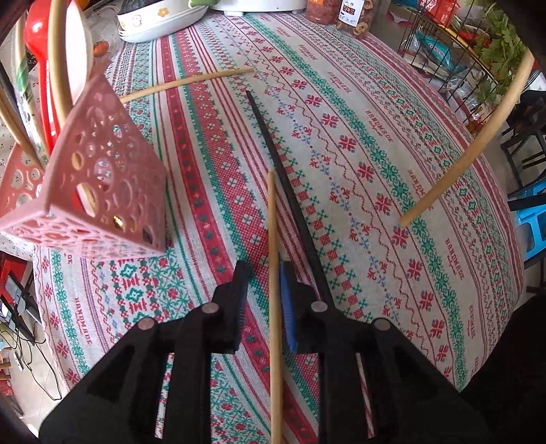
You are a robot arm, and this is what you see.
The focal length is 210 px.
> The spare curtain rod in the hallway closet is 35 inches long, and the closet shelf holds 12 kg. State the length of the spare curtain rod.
The spare curtain rod is 35 inches long.
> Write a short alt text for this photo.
Gripper above loose sticks and a pink utensil basket on a patterned tablecloth.
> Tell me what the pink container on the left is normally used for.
It is normally used for holding and storing small items such as utensils.
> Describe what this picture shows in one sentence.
A black gripper reaches over a table with a striped patterned cloth, where pale wooden sticks and a black stick lie near a pink perforated basket holding utensils.
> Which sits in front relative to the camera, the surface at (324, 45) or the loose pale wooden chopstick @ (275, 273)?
loose pale wooden chopstick @ (275, 273)
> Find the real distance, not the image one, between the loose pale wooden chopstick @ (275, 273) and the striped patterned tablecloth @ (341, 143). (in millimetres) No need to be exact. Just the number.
115
